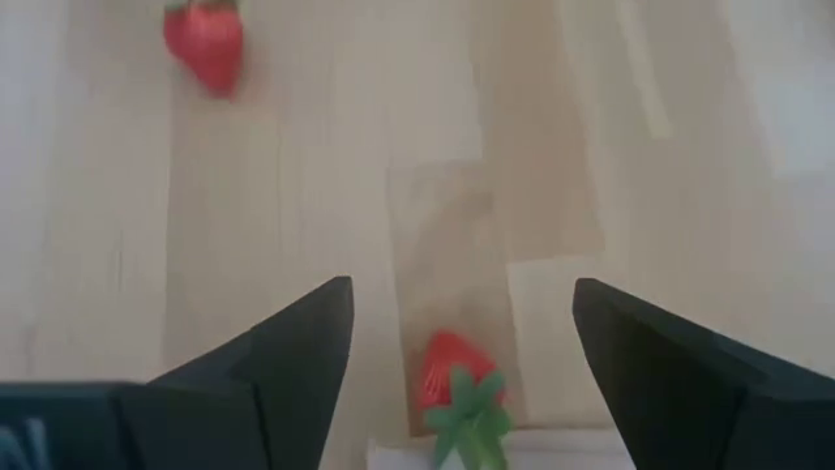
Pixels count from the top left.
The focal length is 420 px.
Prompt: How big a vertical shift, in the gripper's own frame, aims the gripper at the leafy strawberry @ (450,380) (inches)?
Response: Looking through the wrist camera, the vertical separation between the gripper's forward line and the leafy strawberry @ (450,380) is 2.1 inches down.

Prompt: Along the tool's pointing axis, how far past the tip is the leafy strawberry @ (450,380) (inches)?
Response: The remaining forward travel before the fingers are even with the leafy strawberry @ (450,380) is 1.3 inches.

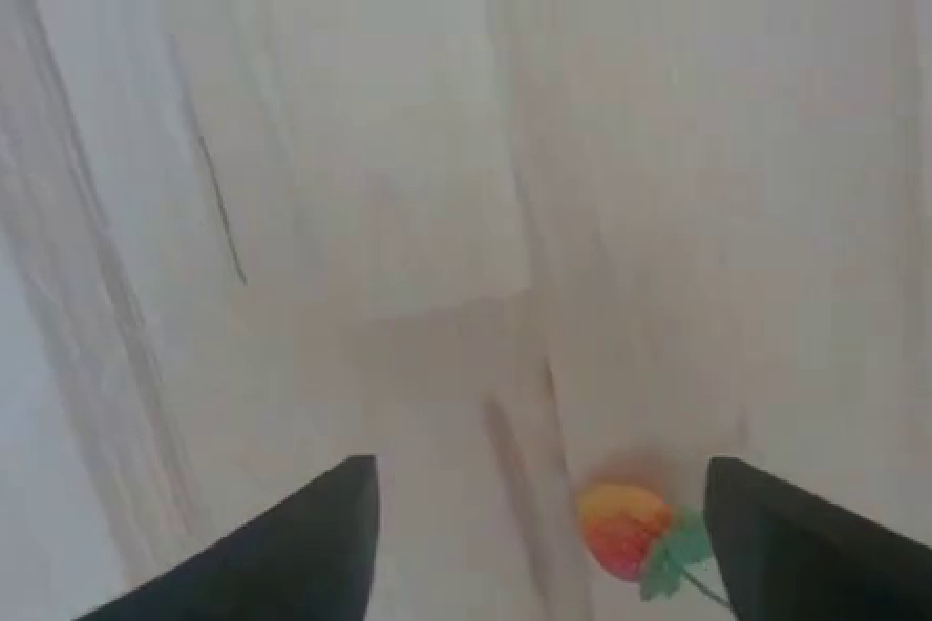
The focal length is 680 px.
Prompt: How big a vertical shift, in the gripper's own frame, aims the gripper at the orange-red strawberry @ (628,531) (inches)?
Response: Looking through the wrist camera, the vertical separation between the gripper's forward line and the orange-red strawberry @ (628,531) is 1.4 inches down.

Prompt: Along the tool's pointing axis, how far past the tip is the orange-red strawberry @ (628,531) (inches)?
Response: The remaining forward travel before the fingers are even with the orange-red strawberry @ (628,531) is 1.7 inches.

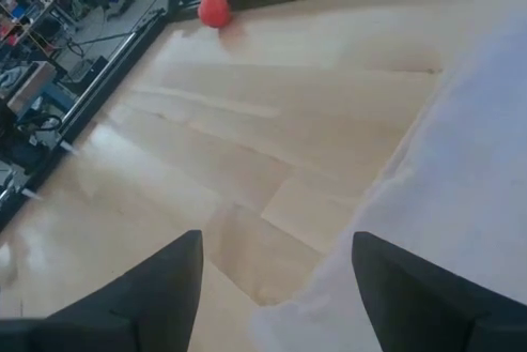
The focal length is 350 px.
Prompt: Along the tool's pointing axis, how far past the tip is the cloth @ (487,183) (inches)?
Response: The remaining forward travel before the fingers are even with the cloth @ (487,183) is 2.1 inches.

